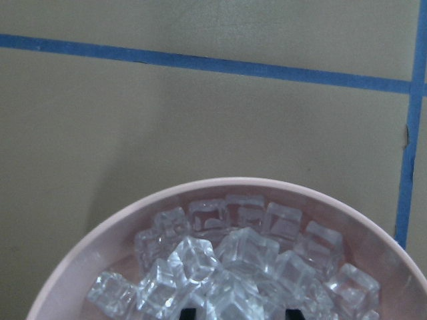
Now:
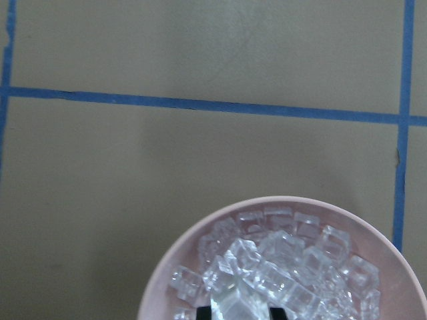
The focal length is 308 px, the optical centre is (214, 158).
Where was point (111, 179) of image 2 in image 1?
[31, 152]
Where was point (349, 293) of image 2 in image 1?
[336, 314]
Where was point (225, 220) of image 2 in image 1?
[171, 210]
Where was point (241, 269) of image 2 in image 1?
[189, 278]
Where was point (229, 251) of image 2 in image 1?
[176, 254]
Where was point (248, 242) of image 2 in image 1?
[202, 242]
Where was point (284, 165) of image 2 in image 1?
[261, 141]
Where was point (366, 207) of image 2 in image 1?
[363, 200]
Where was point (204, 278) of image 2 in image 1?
[139, 288]
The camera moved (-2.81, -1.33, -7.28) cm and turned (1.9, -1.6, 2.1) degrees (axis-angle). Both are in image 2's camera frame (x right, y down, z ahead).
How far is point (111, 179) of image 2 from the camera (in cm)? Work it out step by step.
Match in image 1: (31, 152)
Lens distortion: small
Corrected for the turn = (31, 152) rotated by (-1.9, 1.6, -2.1) degrees = (42, 169)
Parallax in x = 42 - 111 = -69 px
Pixels from centre = 42 - 214 = -172 px
Depth = (focal length * move right - pixels from centre * move ahead) / parallax = (308 * (-2.81) - (-172) * (-7.28)) / (-69) = (-865.48 - 1252.16) / (-69) = -2117.64 / (-69) = 30.7 cm
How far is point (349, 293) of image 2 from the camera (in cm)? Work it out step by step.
Match in image 1: (336, 314)
Lens distortion: small
Corrected for the turn = (336, 314) rotated by (-1.9, 1.6, -2.1) degrees = (354, 324)
Parallax in y = 324 - 293 = 31 px
Pixels from centre = 324 - 158 = 166 px
Depth = (focal length * move down - pixels from centre * move ahead) / parallax = (308 * (-1.33) - 166 * (-7.28)) / 31 = (-409.64 - (-1208.48)) / 31 = 798.84 / 31 = 25.8 cm
